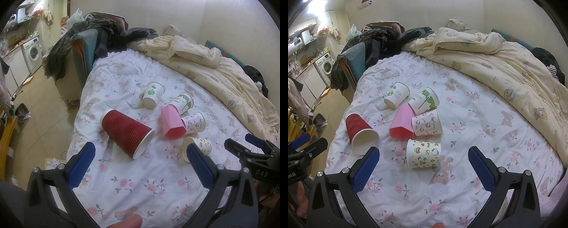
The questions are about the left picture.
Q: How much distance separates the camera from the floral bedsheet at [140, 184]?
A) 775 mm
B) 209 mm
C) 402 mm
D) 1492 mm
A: B)
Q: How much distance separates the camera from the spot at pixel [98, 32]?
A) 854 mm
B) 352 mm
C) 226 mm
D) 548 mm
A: D)
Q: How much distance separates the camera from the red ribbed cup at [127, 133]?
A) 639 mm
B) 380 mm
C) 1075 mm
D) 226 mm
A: D)
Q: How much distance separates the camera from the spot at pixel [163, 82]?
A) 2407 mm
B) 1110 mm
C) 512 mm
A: C)
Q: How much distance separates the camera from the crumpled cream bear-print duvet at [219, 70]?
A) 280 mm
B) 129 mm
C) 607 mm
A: C)
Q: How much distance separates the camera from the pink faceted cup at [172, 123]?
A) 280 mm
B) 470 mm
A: A)
